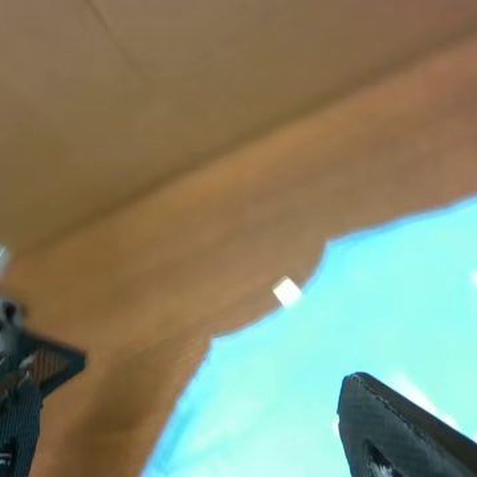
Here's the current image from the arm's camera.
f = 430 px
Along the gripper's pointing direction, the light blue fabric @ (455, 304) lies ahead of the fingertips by 30.5 centimetres.
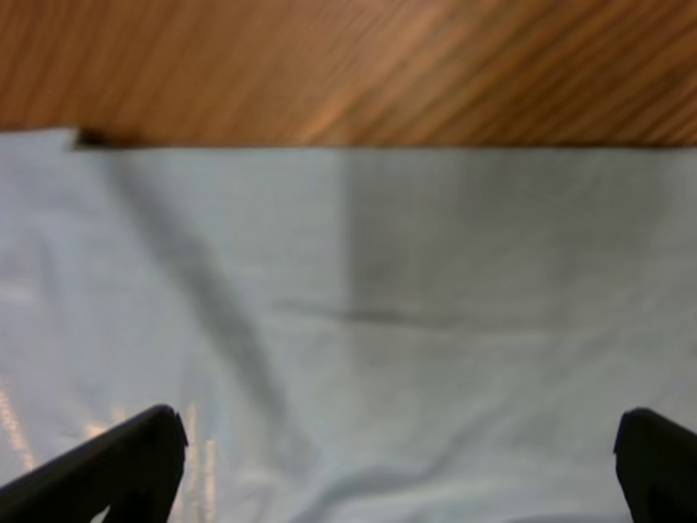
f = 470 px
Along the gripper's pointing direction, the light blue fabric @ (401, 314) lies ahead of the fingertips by 10.0 centimetres.
